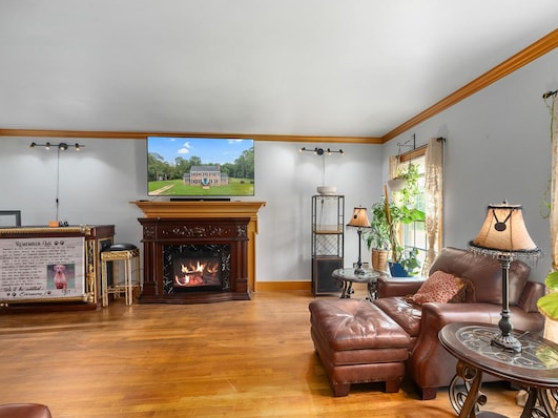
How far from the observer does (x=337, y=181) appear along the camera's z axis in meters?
5.30

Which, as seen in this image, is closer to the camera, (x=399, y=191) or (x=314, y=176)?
(x=399, y=191)

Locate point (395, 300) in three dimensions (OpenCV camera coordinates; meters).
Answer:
(1.13, 0.89, 2.89)

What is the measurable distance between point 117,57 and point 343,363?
9.84 feet

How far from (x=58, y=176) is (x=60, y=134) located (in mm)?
661

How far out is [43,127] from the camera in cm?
465

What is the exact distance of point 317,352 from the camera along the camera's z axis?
109 inches

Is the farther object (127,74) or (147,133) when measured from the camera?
(147,133)

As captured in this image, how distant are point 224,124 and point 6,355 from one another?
11.7ft

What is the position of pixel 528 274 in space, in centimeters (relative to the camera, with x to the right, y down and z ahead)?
(195, 51, 230)

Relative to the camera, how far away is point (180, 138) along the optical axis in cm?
498

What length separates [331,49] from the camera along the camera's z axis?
93.3 inches

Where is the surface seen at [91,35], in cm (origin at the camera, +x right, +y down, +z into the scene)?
(-134, -125, 221)

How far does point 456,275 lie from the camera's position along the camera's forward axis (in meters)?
2.70

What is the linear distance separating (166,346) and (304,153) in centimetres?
357

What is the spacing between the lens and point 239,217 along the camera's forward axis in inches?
188

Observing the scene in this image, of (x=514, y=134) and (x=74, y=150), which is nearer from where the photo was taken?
(x=514, y=134)

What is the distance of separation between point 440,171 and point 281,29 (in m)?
2.45

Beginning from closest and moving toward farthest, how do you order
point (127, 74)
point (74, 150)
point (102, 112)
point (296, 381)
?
point (296, 381) < point (127, 74) < point (102, 112) < point (74, 150)

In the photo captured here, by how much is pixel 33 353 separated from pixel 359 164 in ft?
16.4

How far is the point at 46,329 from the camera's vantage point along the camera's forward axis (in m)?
3.61

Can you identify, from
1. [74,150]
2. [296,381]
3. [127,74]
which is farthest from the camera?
[74,150]

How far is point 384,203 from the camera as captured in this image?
15.6 feet
